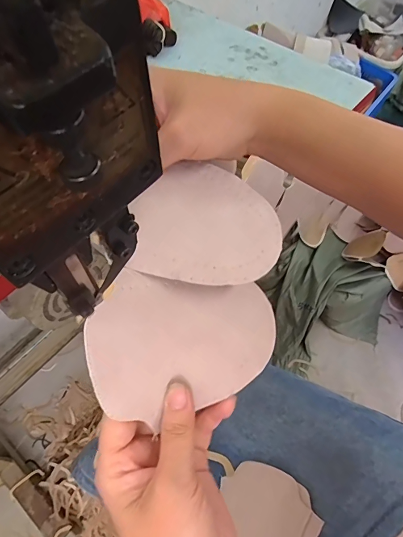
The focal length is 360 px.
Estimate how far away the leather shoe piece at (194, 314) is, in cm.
21.5
